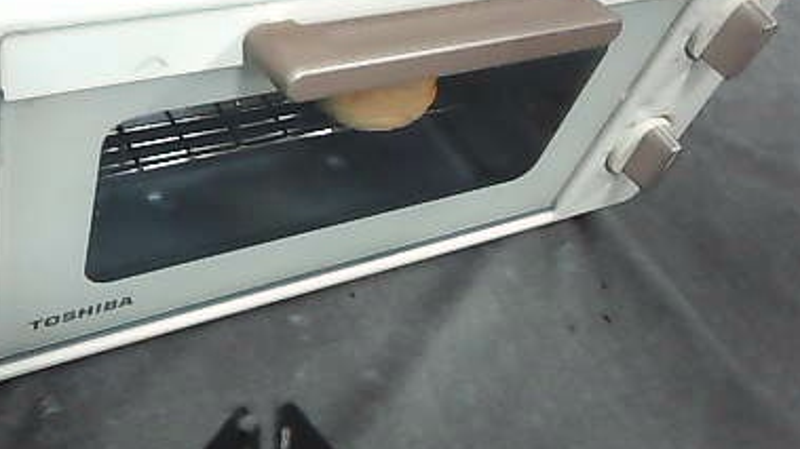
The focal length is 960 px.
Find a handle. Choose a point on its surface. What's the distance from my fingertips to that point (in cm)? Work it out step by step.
Where the fingertips would meet: at (268, 398), depth ~ 13.3 cm
Handle: at (353, 55), depth ~ 28.8 cm
Ahead = object depth - fingertip depth = 28.8 - 13.3 = 15.5 cm
Right of the fingertips ~ 2.6 cm
Down from the fingertips ~ -7.2 cm
Distance = sqrt(ahead**2 + right**2 + down**2) = sqrt(15.5**2 + 2.6**2 + (-7.2)**2) = 17.3 cm
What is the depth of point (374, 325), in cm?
46.3
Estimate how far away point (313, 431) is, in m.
0.107
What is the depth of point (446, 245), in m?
0.476
